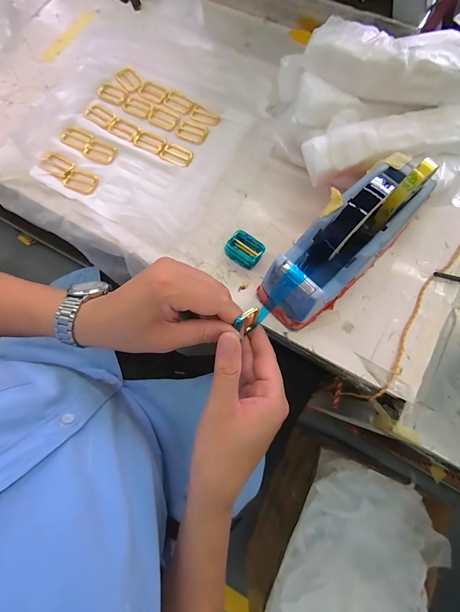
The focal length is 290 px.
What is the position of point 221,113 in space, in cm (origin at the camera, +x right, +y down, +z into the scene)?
(-1.3, -28.7, 42.9)

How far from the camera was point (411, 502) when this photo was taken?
64.8 centimetres

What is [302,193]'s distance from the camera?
0.403 m

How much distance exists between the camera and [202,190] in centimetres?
38.8

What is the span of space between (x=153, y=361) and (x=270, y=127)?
0.370 metres

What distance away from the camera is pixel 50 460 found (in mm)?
228

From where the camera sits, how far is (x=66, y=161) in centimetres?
41.7

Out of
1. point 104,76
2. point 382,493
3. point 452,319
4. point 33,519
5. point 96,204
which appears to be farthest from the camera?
point 382,493

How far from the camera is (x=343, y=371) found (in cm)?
34.4

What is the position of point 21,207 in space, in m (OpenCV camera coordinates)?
(-0.301, -0.143, 0.416)

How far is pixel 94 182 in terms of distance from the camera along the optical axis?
0.413m

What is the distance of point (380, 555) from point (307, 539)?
0.144 m

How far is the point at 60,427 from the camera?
0.827ft

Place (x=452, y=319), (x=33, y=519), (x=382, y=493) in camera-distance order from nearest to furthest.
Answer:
(x=33, y=519) → (x=452, y=319) → (x=382, y=493)

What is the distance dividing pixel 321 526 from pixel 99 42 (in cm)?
102.1

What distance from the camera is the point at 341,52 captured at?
29.9 cm

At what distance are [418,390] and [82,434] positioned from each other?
351 mm

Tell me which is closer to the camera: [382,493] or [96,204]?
[96,204]

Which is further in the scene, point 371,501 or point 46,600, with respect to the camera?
point 371,501

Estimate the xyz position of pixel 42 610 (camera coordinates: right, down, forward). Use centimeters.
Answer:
(-10.6, 17.3, 16.3)

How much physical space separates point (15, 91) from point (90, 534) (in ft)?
2.044

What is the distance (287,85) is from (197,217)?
19.3 centimetres

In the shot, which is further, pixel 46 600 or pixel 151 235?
pixel 151 235
